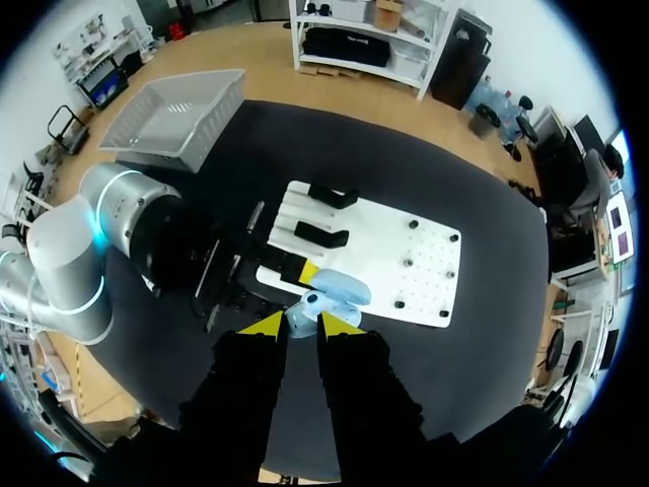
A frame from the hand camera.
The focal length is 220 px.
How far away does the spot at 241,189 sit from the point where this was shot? 0.325 m or so.
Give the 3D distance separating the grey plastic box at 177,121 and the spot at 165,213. Somewhere around 0.449 m.
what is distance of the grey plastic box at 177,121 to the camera Depth: 0.392 m.
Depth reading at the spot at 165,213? 0.114 m from the camera.
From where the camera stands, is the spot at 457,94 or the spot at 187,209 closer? Closer: the spot at 187,209
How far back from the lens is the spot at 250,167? Its depth is about 0.337 m.
